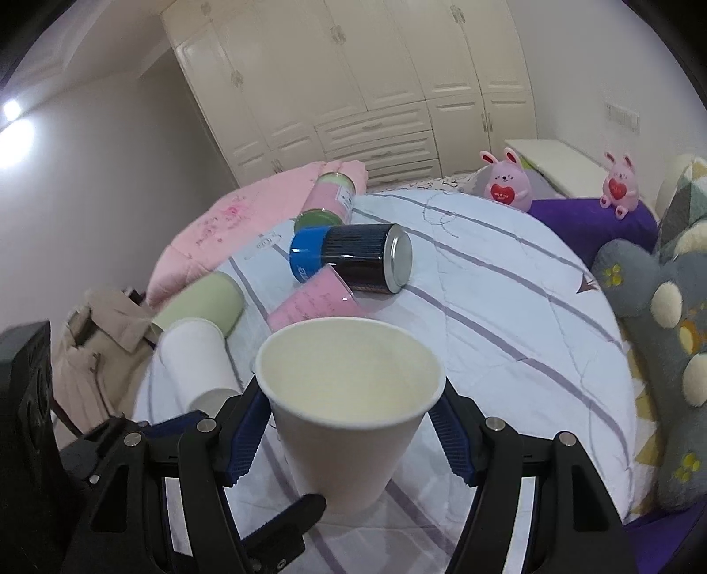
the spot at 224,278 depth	28.7 centimeters
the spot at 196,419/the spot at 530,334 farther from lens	the spot at 530,334
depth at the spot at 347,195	36.2 centimeters
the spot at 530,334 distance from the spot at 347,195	29.1 centimeters
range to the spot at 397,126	155.1 centimeters
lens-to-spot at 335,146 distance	172.6 centimeters
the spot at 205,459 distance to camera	6.0 centimeters
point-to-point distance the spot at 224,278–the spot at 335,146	180.4 centimeters
